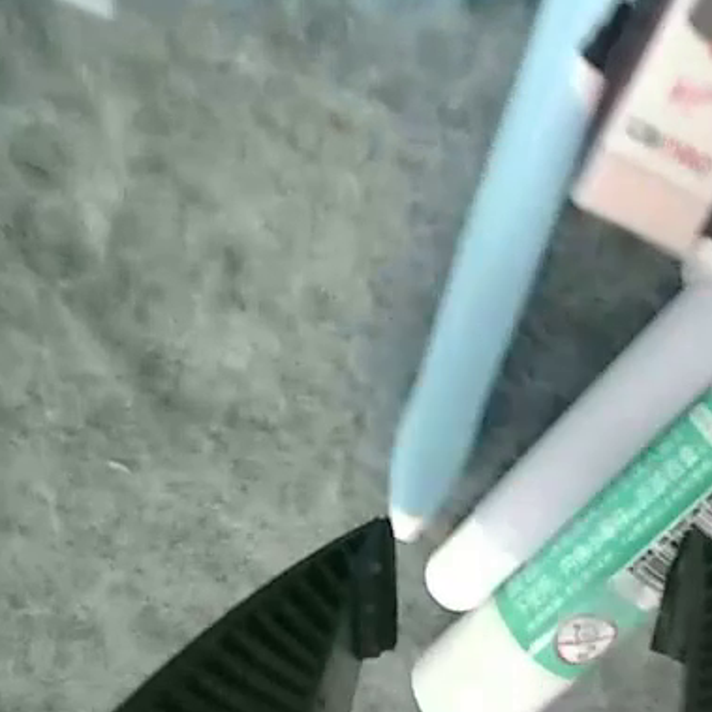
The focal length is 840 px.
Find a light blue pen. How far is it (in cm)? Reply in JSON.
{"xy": [510, 230], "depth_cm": 11.8}
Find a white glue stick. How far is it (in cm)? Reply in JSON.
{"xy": [641, 530], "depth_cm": 13.8}
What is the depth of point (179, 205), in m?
0.120
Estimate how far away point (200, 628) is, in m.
0.152
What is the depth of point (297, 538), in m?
0.144
